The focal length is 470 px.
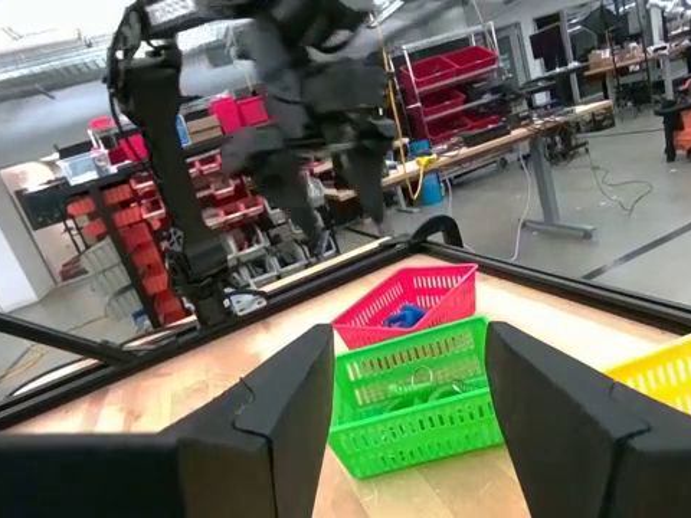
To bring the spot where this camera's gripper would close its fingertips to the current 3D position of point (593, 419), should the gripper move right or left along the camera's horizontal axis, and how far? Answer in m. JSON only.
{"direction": "right", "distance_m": 0.020}

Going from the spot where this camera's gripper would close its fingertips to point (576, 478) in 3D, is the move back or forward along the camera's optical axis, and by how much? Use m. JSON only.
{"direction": "back", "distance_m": 0.041}

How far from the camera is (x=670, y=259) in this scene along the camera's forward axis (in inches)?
88.03

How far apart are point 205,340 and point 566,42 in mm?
5103

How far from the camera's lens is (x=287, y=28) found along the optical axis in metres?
0.397

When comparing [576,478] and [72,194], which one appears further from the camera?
[72,194]

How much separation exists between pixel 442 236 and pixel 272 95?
1.688 ft

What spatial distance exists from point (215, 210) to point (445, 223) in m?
1.735

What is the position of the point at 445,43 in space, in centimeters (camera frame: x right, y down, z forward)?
(113.5, -243.6, 520.7)

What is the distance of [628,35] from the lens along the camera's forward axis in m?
4.614

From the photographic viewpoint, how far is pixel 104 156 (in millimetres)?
2646

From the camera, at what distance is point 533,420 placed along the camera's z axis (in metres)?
0.080

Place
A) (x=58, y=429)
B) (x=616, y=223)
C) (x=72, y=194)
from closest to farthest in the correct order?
1. (x=58, y=429)
2. (x=72, y=194)
3. (x=616, y=223)

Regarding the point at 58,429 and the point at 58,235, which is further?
the point at 58,235

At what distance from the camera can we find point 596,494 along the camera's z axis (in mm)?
62

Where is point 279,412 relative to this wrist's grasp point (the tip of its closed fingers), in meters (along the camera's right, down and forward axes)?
(-0.024, 0.002, -0.044)

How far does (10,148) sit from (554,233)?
4.924 m

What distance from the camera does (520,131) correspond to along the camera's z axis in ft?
8.513

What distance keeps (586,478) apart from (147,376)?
0.710 meters

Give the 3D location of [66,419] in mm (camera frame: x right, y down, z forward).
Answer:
(-371, 214, 626)

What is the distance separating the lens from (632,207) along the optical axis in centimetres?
301.0

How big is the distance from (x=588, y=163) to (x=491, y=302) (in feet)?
14.740

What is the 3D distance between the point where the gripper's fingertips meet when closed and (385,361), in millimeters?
332

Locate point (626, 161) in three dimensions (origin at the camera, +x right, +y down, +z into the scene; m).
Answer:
(2.535, -0.876, 4.067)

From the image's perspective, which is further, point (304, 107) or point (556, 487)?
point (304, 107)

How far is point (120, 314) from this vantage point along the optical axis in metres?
2.762

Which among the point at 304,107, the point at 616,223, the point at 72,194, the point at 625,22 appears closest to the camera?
the point at 304,107
